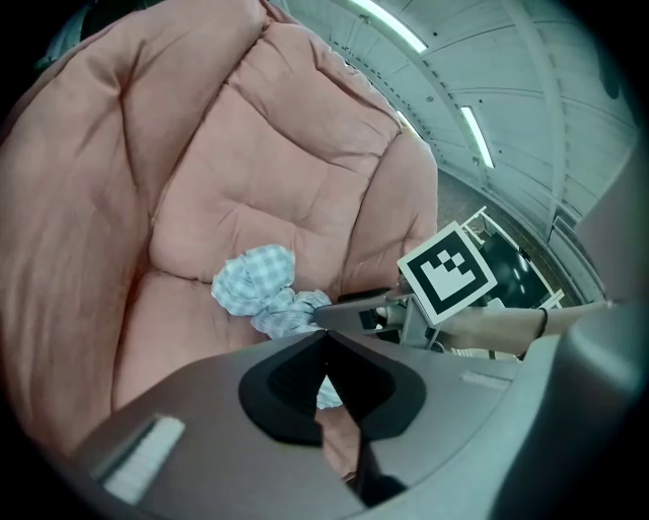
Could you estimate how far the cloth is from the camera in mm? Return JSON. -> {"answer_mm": 198}
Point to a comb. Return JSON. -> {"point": null}
